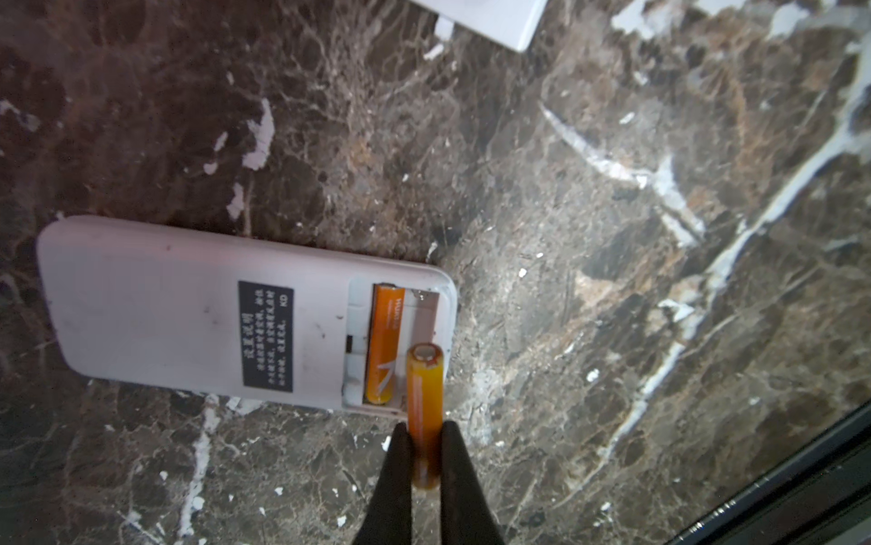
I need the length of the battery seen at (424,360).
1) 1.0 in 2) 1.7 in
2) 1.7 in
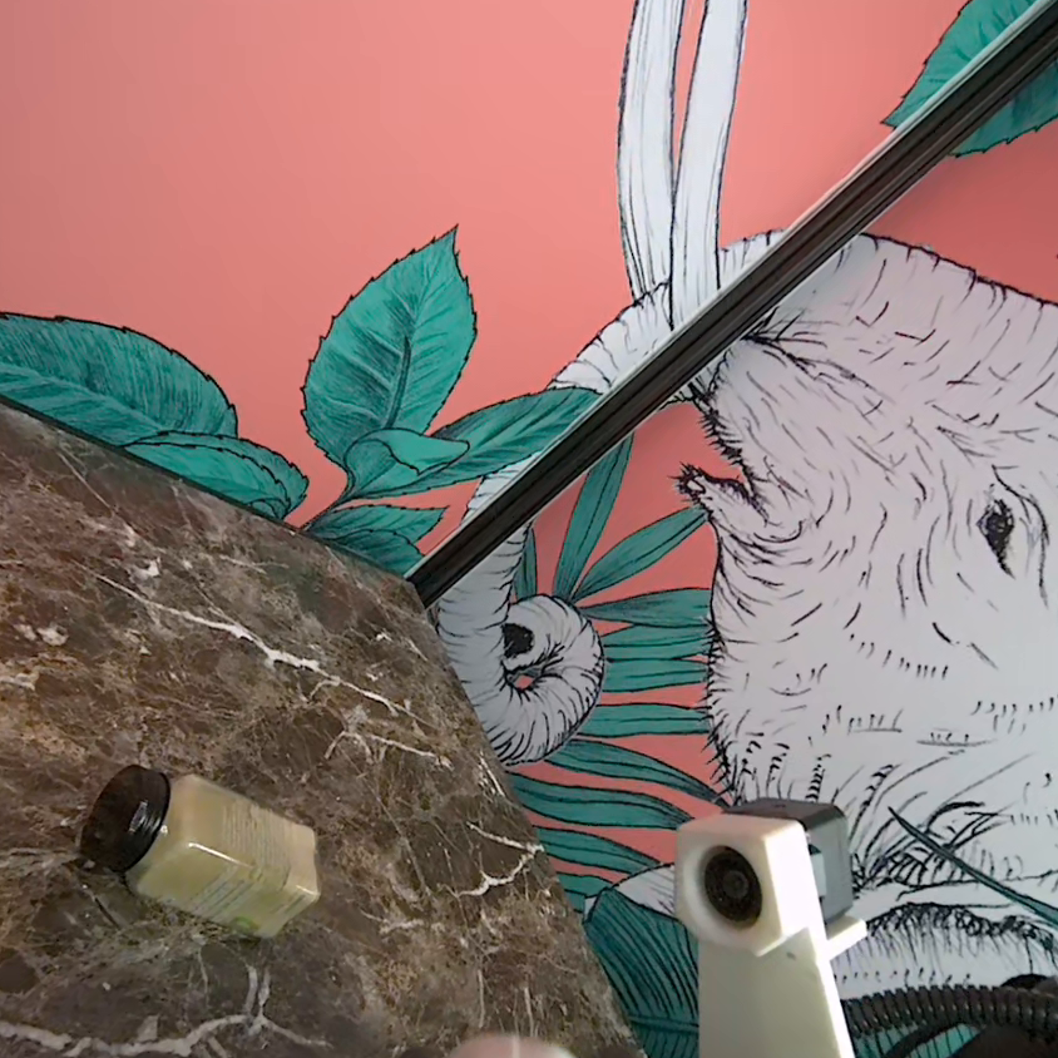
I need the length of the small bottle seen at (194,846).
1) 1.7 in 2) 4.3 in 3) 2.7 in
2) 4.3 in
